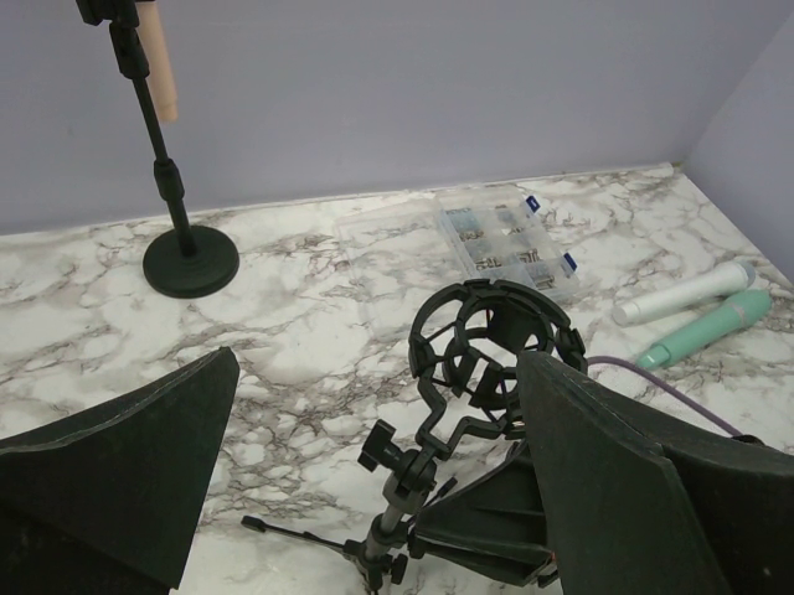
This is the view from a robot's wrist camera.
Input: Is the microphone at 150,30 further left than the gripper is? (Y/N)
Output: Y.
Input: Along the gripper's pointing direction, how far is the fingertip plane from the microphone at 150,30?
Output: 14.2 inches or so.
